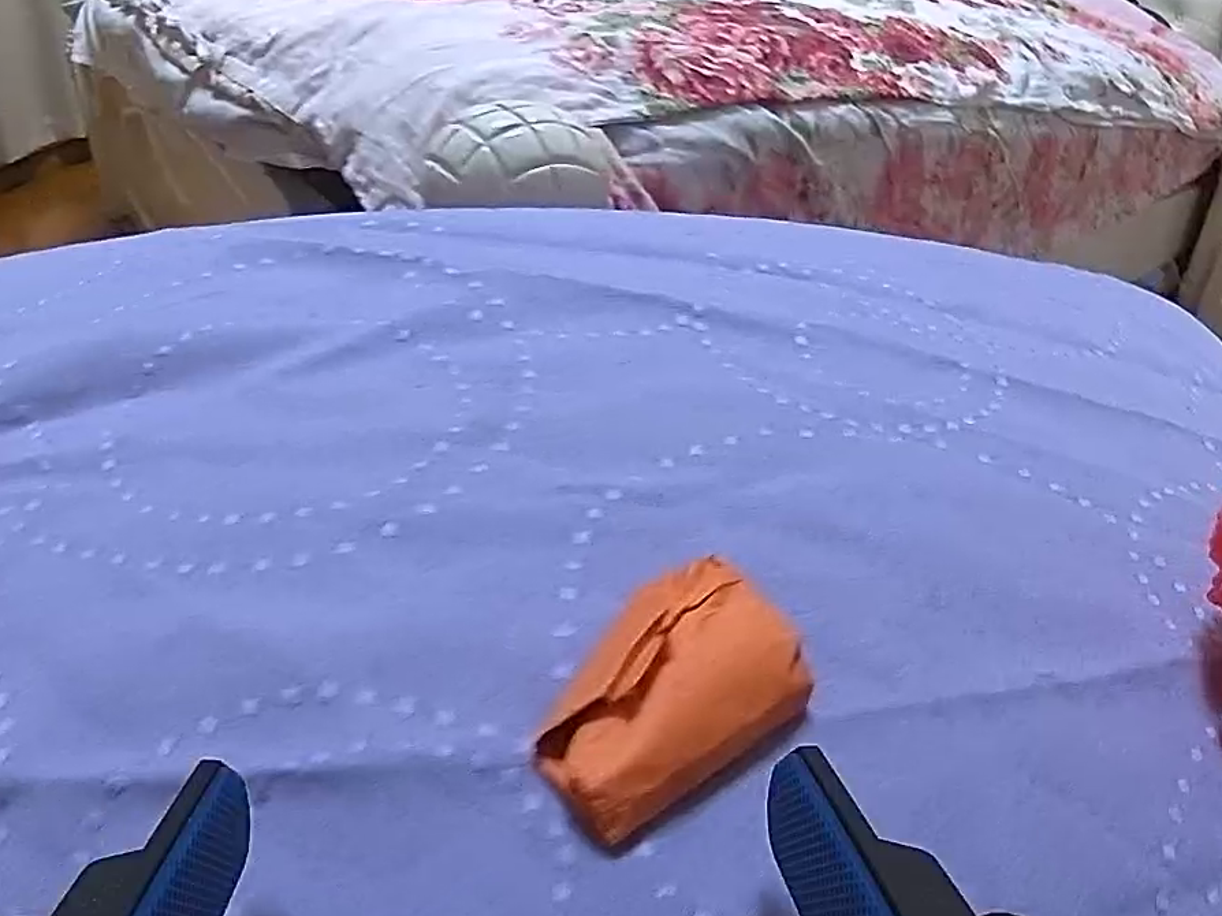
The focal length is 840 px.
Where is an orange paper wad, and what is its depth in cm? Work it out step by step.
Position in the image: (703, 671)
Endpoints: (547, 778), (778, 610)
Apparent size = sqrt((778 - 547)^2 + (778 - 610)^2) = 286 px
Real size ≈ 5.1 cm
Distance from the camera = focal length * real size / apparent size = 840 * 5.1 / 286 = 15.0 cm
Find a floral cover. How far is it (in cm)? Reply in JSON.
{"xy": [764, 54], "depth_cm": 48.4}
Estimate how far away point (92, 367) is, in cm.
22.8
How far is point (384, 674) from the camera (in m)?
0.16
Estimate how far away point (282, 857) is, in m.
0.13
